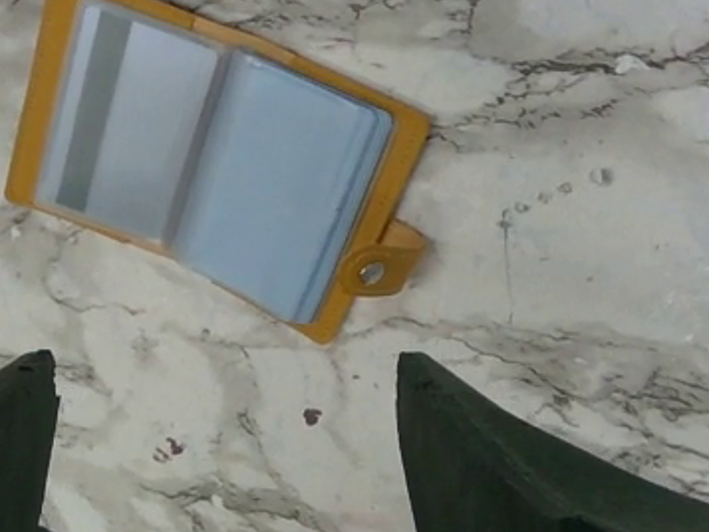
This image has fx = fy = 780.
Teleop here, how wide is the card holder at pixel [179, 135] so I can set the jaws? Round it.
About 10 centimetres
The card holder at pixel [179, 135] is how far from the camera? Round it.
About 31 centimetres
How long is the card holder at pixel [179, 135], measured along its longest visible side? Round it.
About 17 centimetres
